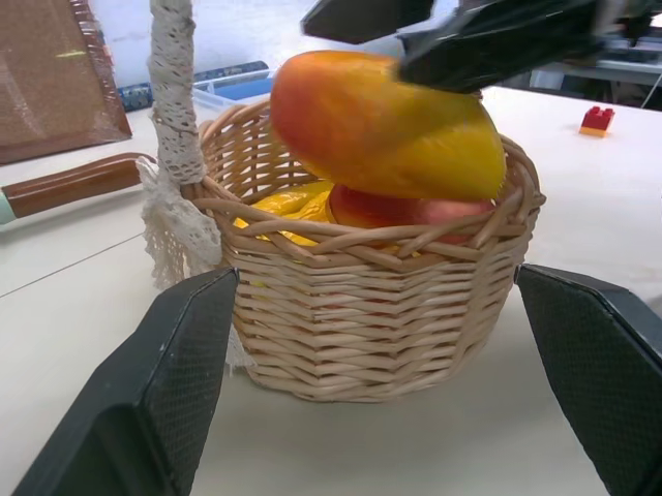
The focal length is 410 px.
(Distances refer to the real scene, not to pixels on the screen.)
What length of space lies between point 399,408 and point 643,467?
5.83 inches

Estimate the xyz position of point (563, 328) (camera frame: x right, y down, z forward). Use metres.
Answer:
(0.047, 0.016, 0.082)

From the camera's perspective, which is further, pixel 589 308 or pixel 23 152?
pixel 23 152

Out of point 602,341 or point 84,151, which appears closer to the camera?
point 602,341

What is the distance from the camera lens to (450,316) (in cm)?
17.3

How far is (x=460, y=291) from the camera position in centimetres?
16.5

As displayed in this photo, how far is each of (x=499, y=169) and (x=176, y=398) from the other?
0.15 meters

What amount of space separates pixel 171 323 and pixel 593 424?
0.08 m

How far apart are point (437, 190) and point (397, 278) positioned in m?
0.04

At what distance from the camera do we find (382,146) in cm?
16.3

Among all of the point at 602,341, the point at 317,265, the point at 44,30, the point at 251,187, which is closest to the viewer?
the point at 602,341

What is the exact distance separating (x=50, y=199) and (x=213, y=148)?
20.9 cm

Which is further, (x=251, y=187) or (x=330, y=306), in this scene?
(x=251, y=187)

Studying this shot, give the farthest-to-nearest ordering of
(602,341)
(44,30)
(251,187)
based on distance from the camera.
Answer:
(44,30)
(251,187)
(602,341)

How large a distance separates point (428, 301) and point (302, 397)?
0.280 feet

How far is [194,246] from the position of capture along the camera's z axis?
6.90 inches

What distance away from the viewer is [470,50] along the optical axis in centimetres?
13.2

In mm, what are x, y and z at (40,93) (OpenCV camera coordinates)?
(-367, -198, 510)

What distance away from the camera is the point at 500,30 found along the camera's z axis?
0.12 m

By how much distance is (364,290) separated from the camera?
15.8cm

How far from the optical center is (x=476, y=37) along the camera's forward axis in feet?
0.42

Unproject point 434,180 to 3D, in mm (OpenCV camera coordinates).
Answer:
(43, -29, 168)

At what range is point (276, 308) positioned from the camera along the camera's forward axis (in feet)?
0.58
